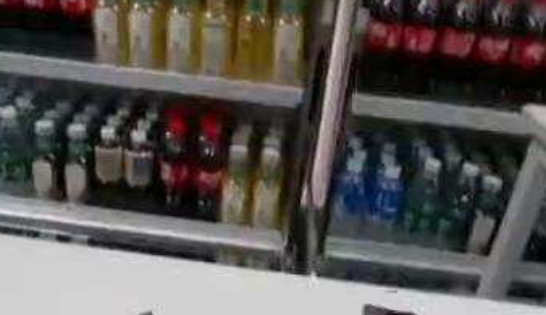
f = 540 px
Question: From where the camera is, is the spot at (545, 314) the more distant one compared to the spot at (270, 131)?
Answer: no

Question: From where the camera is, is the spot at (180, 50) the more distant one compared to the spot at (58, 83)?
Answer: no

Question: Checking: how far is the spot at (180, 50) from the spot at (151, 170)?
Answer: 27.4 cm

Question: What's the camera's distance to the spot at (365, 173)?
Answer: 121.3 cm

Question: How far into the scene is the spot at (207, 29), counting from the camera?
Answer: 107.4 cm

Question: Please tell me the depth of the spot at (151, 170) as seen from the camera.
Answer: 119.0 cm

Question: Could you tell me how far apart the spot at (270, 131) and the spot at (545, 314) really are?
Answer: 93.0 cm

